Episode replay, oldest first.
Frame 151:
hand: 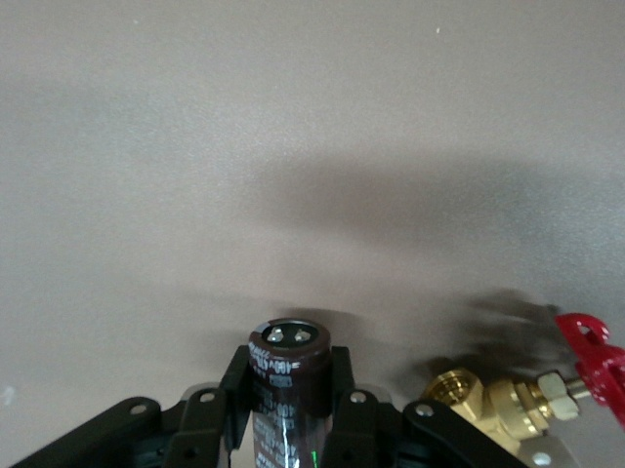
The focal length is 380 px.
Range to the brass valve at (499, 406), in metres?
0.143 meters
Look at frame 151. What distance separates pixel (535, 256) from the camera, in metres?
0.155 meters
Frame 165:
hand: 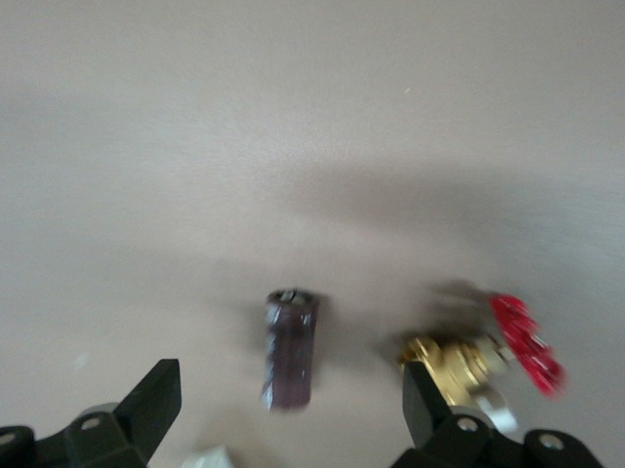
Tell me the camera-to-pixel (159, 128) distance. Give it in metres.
0.216 meters
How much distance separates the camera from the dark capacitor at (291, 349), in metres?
0.203 meters
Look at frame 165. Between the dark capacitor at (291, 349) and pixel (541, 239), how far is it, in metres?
0.148 meters
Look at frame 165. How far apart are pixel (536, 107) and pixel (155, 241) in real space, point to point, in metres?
0.224 meters
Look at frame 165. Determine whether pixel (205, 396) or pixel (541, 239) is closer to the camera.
pixel (541, 239)
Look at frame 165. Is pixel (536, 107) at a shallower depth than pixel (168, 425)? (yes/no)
no
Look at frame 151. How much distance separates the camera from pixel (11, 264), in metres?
0.178 meters
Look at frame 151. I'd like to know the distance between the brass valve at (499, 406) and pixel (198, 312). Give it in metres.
0.130 meters
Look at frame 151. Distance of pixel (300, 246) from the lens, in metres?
0.164 meters
